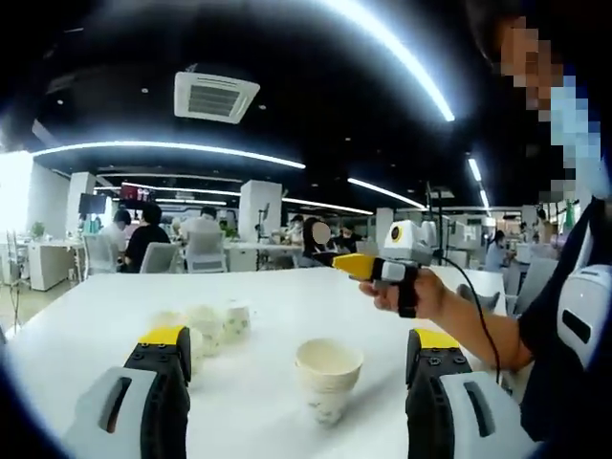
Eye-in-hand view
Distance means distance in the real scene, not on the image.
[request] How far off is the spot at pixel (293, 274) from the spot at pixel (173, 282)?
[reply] 63.6 centimeters.
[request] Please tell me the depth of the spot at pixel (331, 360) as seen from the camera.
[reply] 20.2 centimeters.
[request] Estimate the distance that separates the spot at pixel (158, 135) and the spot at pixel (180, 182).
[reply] 245.9 centimeters.
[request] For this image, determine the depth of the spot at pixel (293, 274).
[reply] 112.2 centimeters.
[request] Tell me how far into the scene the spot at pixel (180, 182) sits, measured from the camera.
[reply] 489.3 centimeters.
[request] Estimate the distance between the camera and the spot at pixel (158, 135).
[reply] 261.6 centimeters.
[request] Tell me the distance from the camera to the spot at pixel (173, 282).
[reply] 75.2 centimeters.
